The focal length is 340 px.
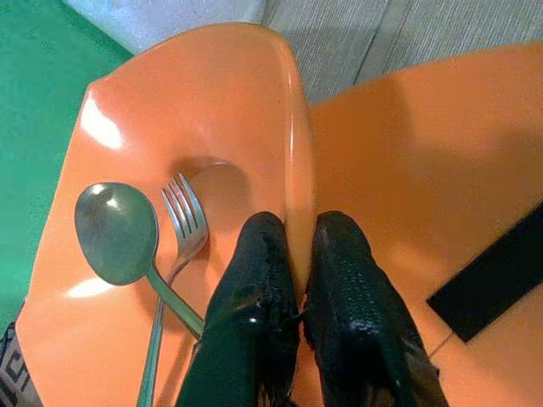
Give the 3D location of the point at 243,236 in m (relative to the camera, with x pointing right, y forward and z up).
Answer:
(-0.007, 0.081, -0.009)

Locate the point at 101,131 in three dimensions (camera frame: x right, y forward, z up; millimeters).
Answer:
(-104, 209, 42)

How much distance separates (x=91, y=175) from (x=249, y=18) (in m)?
0.154

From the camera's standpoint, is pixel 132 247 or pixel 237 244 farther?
pixel 132 247

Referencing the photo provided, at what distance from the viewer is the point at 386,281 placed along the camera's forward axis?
0.069m

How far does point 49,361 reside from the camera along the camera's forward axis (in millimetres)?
182

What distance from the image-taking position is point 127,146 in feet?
0.686

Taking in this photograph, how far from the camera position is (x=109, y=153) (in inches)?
8.29

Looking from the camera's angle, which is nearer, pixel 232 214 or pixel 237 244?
pixel 237 244

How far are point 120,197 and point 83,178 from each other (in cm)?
5.9

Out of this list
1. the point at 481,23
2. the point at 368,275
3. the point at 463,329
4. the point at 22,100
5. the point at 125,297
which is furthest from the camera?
the point at 22,100

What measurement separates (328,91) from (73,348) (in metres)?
0.199

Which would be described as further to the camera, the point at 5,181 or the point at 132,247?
the point at 5,181

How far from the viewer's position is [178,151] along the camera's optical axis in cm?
19.6

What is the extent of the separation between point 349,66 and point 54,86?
234mm

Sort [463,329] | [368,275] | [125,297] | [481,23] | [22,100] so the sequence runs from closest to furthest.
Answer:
[368,275] < [463,329] < [481,23] < [125,297] < [22,100]

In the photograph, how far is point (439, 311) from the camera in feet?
0.395

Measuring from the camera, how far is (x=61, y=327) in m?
0.195

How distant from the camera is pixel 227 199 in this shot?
0.586ft

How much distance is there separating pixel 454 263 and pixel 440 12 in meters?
0.129

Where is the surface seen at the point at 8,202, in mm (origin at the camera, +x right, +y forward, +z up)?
(-222, 289, -2)

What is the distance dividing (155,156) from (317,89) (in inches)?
4.01

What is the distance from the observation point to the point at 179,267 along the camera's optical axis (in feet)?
0.589
